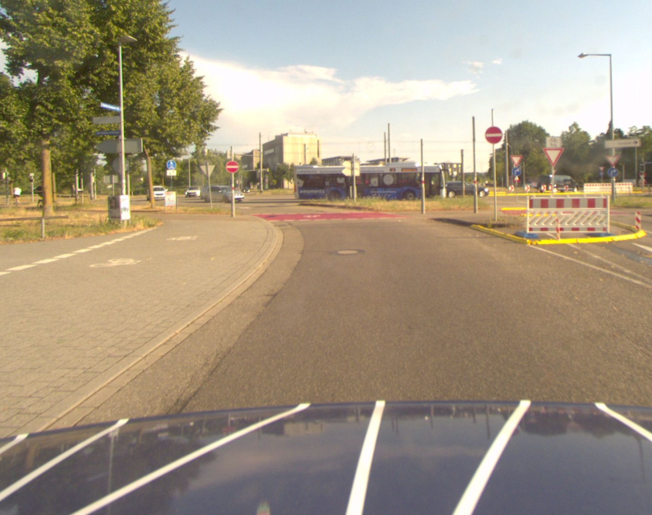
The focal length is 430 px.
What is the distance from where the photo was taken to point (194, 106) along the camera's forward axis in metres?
27.5

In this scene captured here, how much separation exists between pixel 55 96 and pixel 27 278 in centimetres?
985

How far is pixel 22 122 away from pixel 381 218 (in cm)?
1382

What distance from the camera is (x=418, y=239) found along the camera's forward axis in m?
12.5

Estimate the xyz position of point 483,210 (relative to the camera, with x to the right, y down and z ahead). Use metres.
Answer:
(8.52, -2.47, 21.87)

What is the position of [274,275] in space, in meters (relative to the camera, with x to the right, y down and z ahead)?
(-0.90, 0.29, 8.36)

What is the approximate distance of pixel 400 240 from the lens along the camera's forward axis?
12.8 meters

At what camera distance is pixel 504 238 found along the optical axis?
12.0m

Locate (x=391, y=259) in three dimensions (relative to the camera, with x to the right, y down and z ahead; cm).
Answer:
(145, 3, 916)

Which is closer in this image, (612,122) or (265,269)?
(265,269)

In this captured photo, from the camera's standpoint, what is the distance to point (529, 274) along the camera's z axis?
7383 mm

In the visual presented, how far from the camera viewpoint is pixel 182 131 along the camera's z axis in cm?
2680

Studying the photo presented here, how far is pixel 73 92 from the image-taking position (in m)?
17.0

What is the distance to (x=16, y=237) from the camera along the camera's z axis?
1441 centimetres

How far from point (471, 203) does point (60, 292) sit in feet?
70.7

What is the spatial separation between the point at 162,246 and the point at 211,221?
7965 mm

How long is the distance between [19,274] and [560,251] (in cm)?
1137

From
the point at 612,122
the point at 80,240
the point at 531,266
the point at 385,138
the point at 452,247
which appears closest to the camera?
the point at 531,266

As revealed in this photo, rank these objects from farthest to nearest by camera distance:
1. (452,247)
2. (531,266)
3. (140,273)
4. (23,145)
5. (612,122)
(612,122) > (23,145) > (452,247) > (140,273) > (531,266)

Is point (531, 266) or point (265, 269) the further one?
point (265, 269)

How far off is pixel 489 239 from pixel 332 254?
4.76m

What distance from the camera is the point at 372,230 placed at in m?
14.7
